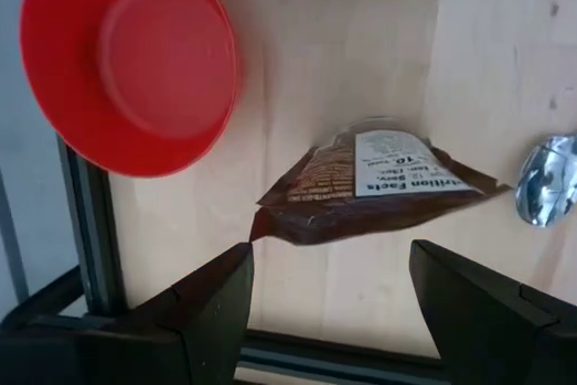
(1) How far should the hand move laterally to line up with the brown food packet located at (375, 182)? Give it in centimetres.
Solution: right by 1.6 centimetres
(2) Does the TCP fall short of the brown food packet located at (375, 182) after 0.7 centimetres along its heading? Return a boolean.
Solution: true
